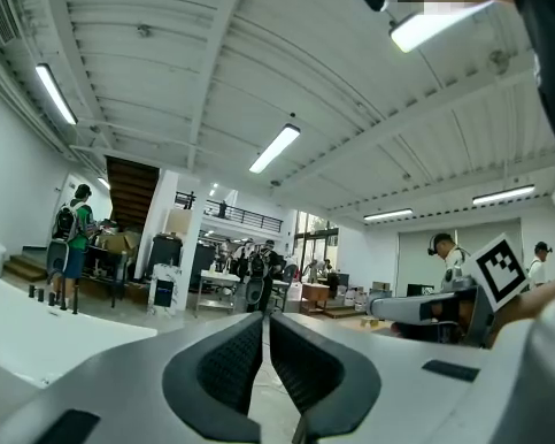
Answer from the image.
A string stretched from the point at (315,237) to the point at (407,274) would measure 312.9 centimetres.
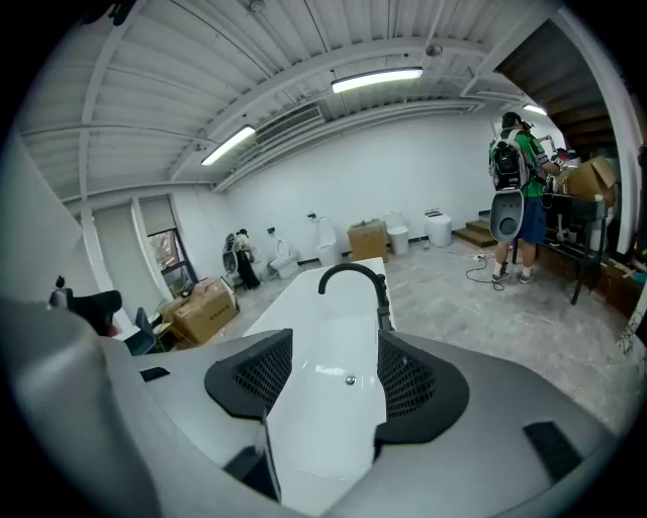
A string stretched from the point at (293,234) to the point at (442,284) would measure 310.5 centimetres.
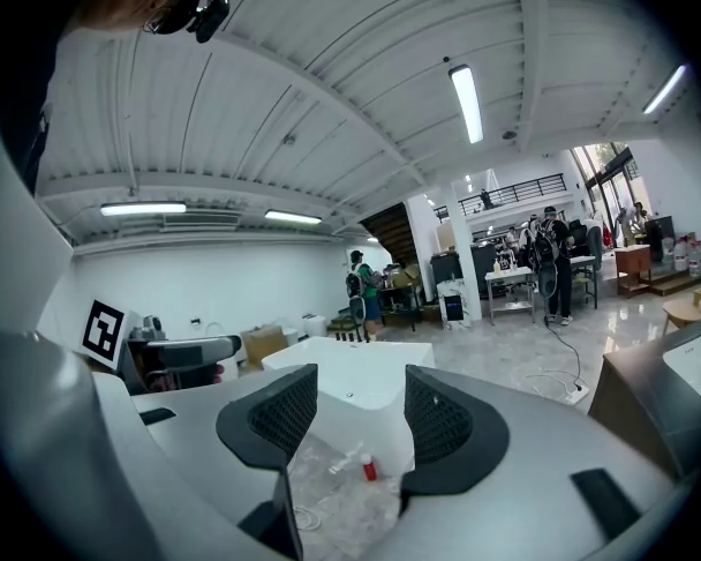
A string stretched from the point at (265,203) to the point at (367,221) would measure 268.6 centimetres.
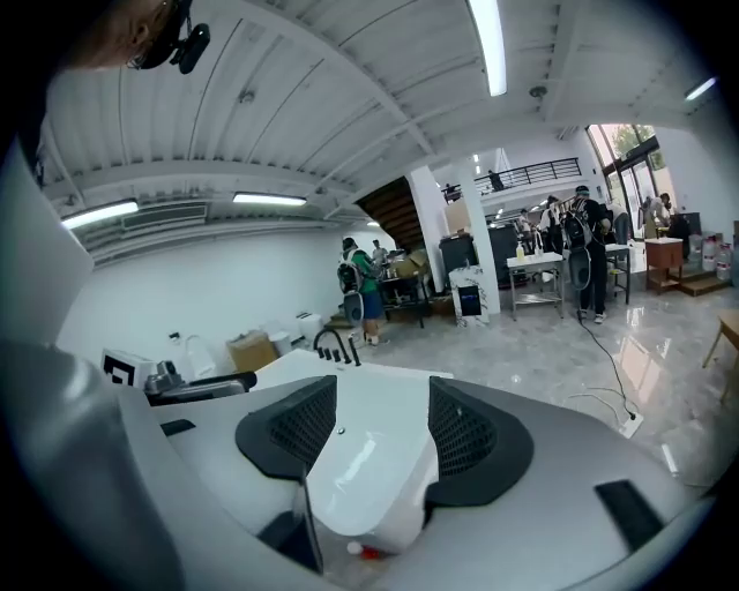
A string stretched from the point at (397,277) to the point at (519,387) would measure 250.4 centimetres.
